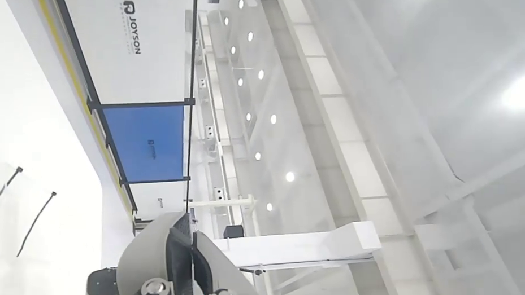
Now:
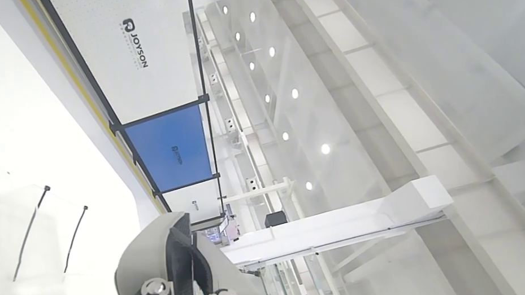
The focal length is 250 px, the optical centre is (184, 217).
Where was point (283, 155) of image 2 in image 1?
[252, 173]
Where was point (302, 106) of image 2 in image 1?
[277, 132]
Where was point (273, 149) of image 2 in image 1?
[244, 165]
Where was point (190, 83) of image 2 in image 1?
[179, 81]
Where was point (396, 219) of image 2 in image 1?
[335, 252]
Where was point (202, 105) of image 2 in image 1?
[186, 107]
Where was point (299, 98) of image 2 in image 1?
[276, 125]
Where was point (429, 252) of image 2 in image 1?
[354, 286]
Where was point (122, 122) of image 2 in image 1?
[102, 101]
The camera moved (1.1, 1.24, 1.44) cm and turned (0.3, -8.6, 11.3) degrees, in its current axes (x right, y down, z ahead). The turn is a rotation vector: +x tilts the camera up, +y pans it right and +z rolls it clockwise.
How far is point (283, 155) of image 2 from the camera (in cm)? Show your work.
Match in image 1: (252, 173)
Lens distortion: small
With the camera's turn undone = (252, 173) rotated by (-0.3, 8.6, -11.3) degrees = (283, 155)
Shift in x = 283 - 283 = 0 px, too small to triangulate
Depth: about 467.0 cm
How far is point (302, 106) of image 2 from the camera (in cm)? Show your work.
Match in image 1: (277, 132)
Lens distortion: small
With the camera's turn undone = (277, 132) rotated by (-0.3, 8.6, -11.3) degrees = (302, 106)
Shift in x = 302 - 302 = 0 px, too small to triangulate
Depth: about 389.5 cm
